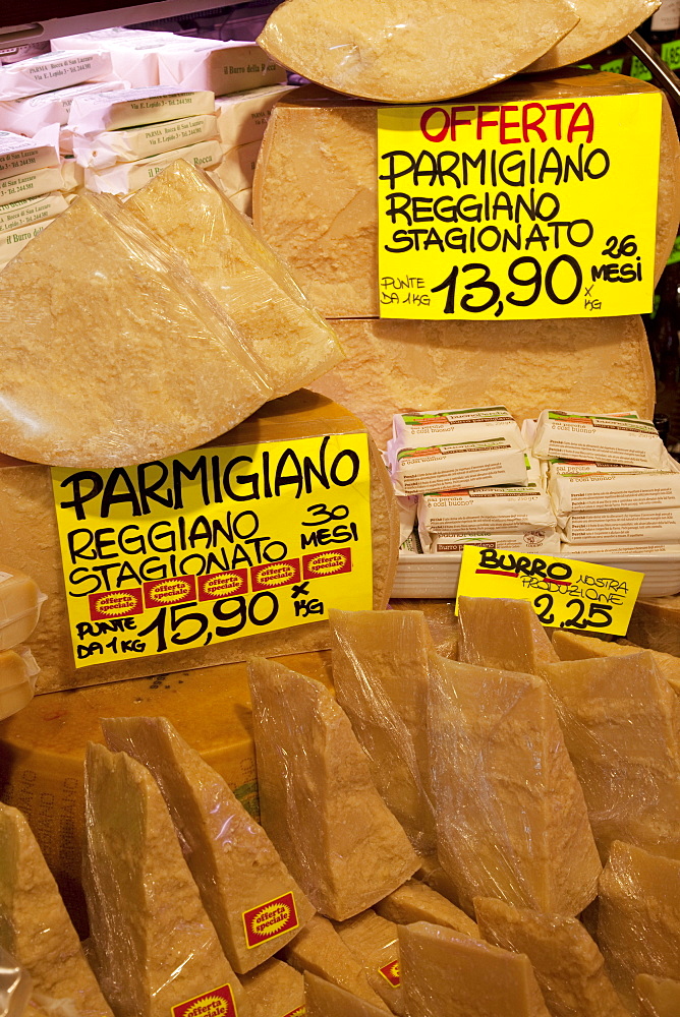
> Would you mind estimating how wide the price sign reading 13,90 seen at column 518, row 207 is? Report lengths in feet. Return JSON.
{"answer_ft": 0.8}
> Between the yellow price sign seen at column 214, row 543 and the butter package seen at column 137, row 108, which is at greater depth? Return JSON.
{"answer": "butter package"}
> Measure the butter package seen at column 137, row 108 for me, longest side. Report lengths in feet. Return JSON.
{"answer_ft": 0.4}
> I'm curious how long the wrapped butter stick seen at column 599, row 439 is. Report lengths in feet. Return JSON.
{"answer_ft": 0.4}
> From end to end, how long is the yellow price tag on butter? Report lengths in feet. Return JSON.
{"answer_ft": 0.5}
